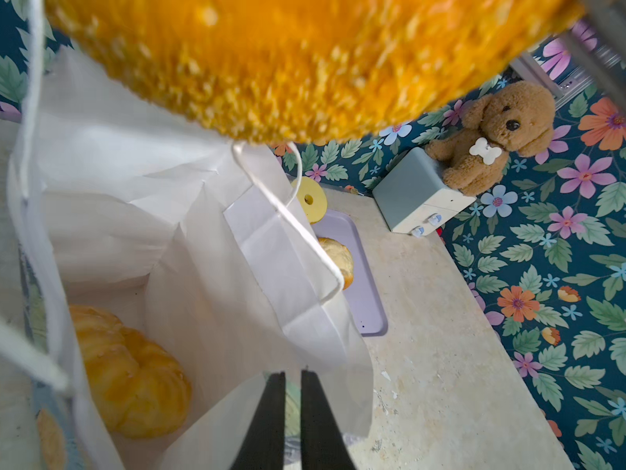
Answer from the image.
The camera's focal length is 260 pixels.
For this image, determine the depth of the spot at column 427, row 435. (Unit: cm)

44.1

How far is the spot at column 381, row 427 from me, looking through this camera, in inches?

15.9

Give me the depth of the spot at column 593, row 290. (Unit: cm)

62.6

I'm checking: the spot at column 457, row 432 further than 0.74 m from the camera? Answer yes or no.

no

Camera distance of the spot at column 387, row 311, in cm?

54.9

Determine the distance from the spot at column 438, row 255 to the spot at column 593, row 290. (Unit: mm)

319

